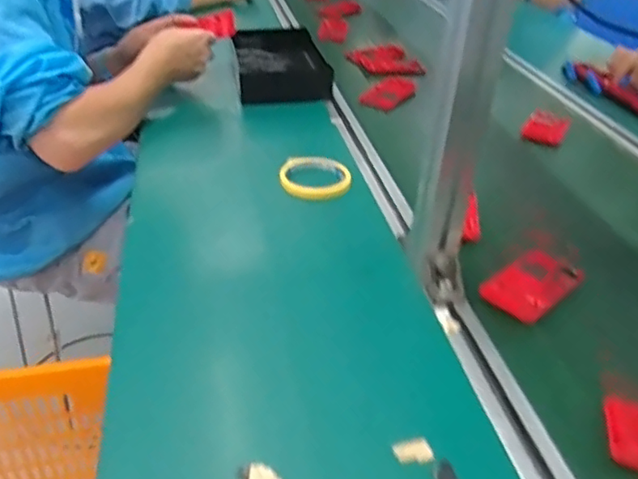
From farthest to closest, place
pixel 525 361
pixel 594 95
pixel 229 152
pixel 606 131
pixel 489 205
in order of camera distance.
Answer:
pixel 594 95 → pixel 606 131 → pixel 229 152 → pixel 489 205 → pixel 525 361

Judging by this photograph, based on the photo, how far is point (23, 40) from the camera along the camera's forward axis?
750mm

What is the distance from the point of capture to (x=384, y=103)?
1.00 meters

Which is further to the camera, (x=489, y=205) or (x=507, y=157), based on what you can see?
(x=507, y=157)

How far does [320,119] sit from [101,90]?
0.32 meters

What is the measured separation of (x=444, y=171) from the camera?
55.3 centimetres

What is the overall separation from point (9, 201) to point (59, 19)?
0.28 metres

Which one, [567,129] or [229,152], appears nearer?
[229,152]

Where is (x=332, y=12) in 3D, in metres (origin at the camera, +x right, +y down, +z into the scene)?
(0.033, -0.553, 1.448)

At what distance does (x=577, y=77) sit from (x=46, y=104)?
94.7 cm

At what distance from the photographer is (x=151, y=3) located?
132.8cm

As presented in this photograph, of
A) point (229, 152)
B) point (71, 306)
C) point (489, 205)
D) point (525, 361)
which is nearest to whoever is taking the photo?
point (525, 361)

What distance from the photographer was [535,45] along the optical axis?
1856mm

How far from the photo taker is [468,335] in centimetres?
55.5

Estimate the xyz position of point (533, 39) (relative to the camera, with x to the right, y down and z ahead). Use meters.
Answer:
(0.666, -0.621, 1.845)

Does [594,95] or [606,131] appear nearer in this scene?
[606,131]

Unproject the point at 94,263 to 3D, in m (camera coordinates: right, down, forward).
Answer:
(-0.366, 0.039, 0.970)

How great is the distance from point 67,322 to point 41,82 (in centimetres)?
78.8

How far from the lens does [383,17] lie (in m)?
1.49

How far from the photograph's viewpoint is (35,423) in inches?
38.19

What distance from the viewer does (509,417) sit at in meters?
0.49

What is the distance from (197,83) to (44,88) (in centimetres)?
31.8
